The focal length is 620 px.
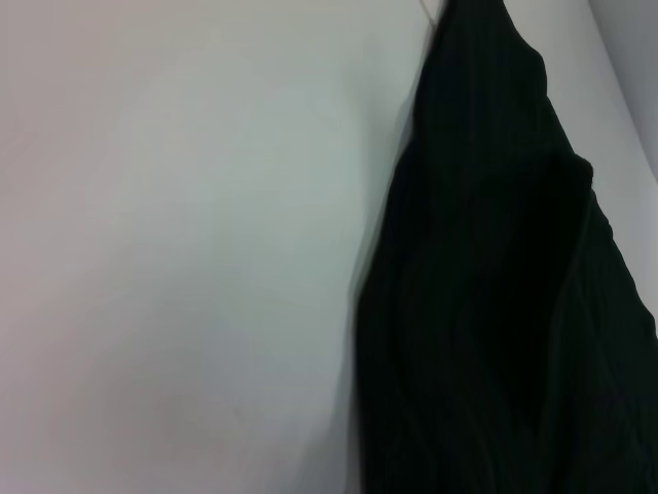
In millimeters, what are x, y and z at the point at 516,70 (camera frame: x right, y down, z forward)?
(133, -124, 432)

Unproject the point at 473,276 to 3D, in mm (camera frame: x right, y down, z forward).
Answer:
(69, 12, 288)

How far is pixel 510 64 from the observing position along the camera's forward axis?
16.71 inches

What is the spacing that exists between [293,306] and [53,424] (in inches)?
3.24

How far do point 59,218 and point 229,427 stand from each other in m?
0.065

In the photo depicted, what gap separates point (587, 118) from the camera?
640 millimetres

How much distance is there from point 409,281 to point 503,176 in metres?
0.146

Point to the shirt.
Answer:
(494, 310)

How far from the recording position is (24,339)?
0.120 metres

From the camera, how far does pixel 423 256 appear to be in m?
0.256

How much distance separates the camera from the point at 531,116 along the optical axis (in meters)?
0.435

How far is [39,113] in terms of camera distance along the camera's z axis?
0.134m

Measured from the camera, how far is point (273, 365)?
0.579ft

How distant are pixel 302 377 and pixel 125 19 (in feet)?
0.358

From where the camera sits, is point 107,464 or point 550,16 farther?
point 550,16

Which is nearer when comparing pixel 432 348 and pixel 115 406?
pixel 115 406

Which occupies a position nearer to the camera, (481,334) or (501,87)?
(481,334)

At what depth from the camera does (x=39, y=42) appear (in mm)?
138
